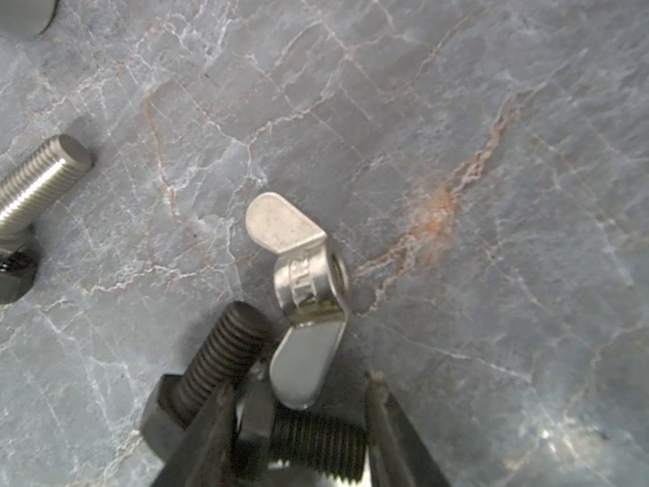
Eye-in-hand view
Suppose the picture is mirrored top-to-bottom. Is the propped screw at (12,209) then to the right or left of the black screw at (318,444)?
left
If the propped screw at (12,209) were turned to face the bright wing nut at (306,293), would it be facing to the right or left in the photo?
right
If this photo were flipped upside down, would the bright wing nut at (306,293) appear below the black screw at (318,444)?
yes
